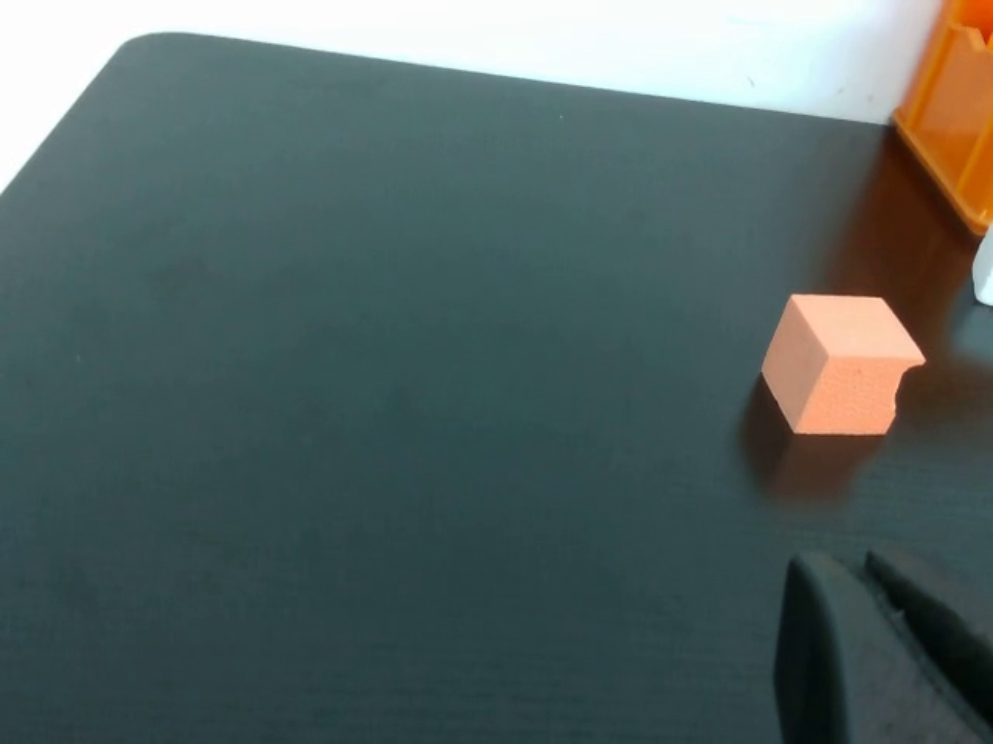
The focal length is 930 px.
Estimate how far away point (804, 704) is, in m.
0.077
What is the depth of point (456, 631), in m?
0.257
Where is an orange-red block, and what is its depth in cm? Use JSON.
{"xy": [840, 357], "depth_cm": 31.9}
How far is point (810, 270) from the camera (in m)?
0.432
